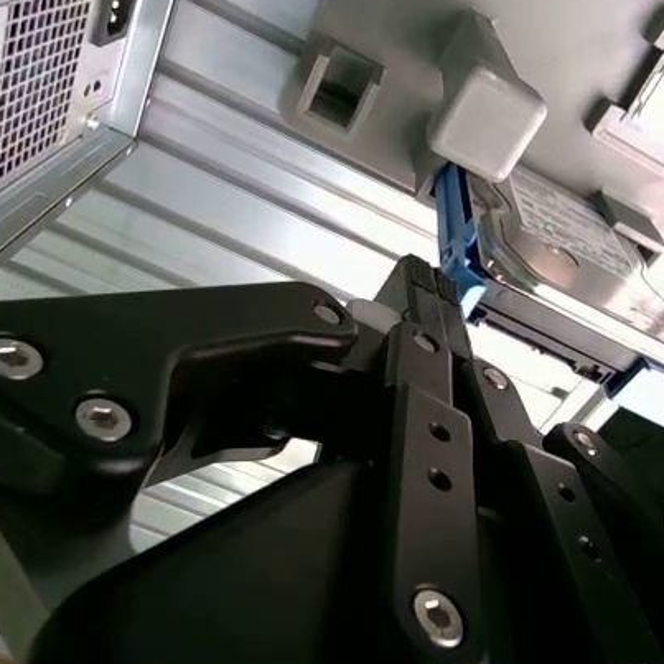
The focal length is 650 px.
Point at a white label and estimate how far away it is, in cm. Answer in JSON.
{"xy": [554, 216], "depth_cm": 29.0}
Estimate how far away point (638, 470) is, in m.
1.559
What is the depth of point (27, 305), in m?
0.081
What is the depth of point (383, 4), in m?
0.308
